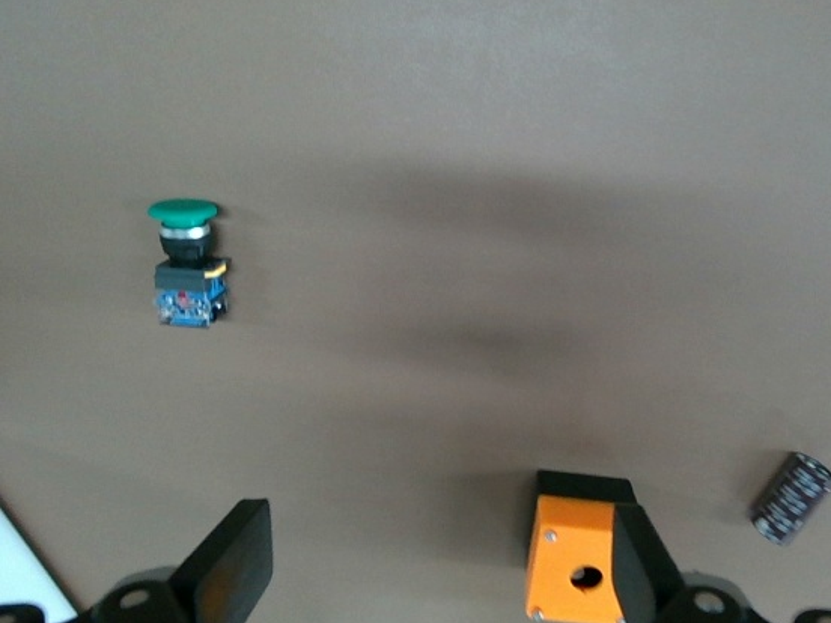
With pixel x growing to the right, is the x of the small black cylinder at pixel (792, 497) minus the x of the button at pixel (188, 262) negative or positive?
1) positive
2) negative
Answer:
1
In a mirrored copy of the camera image, which side of the button at pixel (188, 262) would the small black cylinder at pixel (792, 497) appear on: right or left?
1) left
2) right
Answer:
1
If a printer prints this photo starting from its top edge, which of the small black cylinder at pixel (792, 497) or the button at pixel (188, 262) gets printed first?
1) the button
2) the small black cylinder
Answer:
1
